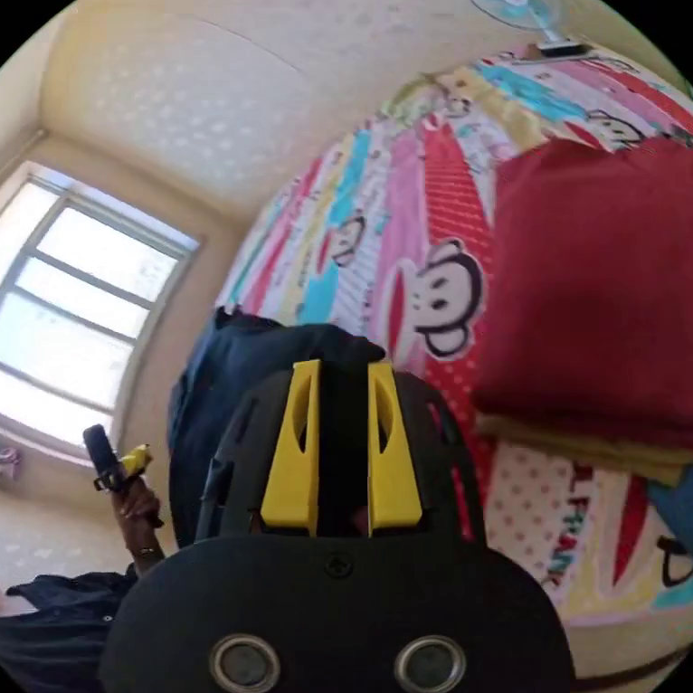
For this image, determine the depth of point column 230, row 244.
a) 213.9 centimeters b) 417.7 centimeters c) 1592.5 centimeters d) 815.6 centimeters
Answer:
a
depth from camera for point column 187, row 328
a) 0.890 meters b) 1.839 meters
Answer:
b
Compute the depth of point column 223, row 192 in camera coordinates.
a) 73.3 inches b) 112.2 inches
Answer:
a
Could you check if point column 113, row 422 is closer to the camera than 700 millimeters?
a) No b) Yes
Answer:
a
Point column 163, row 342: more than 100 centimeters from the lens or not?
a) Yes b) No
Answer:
a
